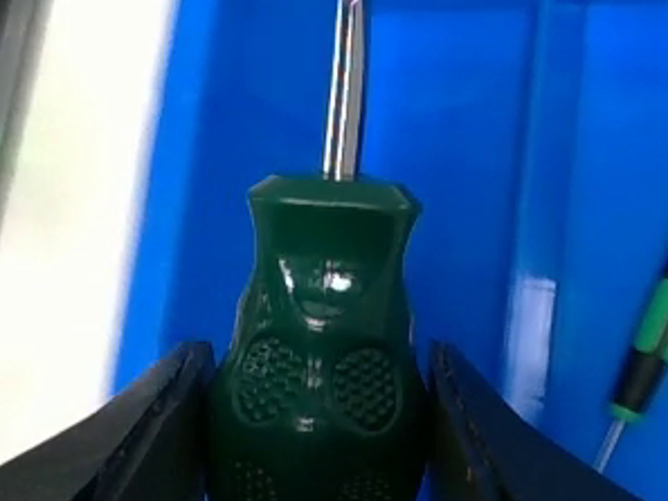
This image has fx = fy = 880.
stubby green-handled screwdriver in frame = yes
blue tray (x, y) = (178, 162)
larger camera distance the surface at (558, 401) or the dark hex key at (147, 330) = dark hex key not visible
